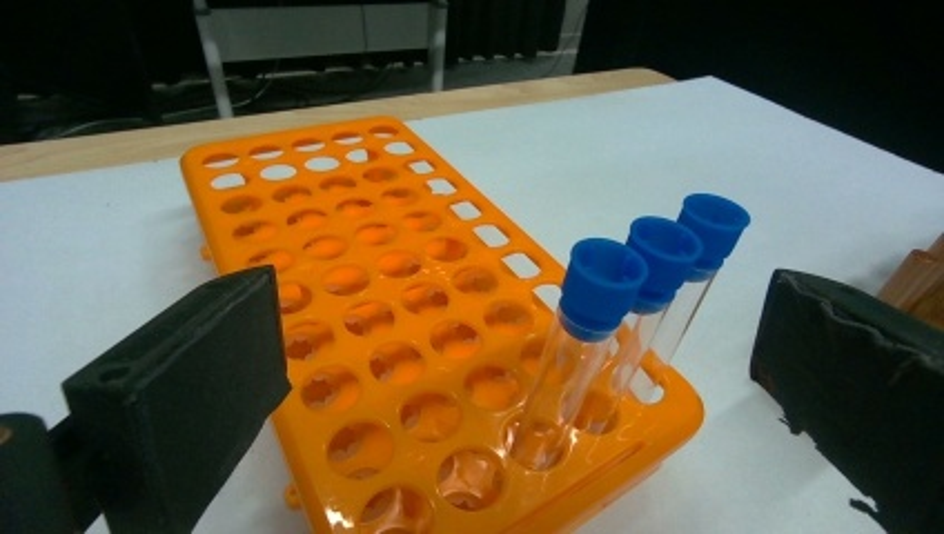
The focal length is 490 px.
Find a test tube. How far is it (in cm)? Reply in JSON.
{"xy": [591, 283], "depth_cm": 9.6}
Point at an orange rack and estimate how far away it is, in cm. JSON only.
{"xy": [417, 281], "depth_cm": 18.9}
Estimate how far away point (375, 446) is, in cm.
13.9
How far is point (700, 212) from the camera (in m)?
0.12
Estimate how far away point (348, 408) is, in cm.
14.4
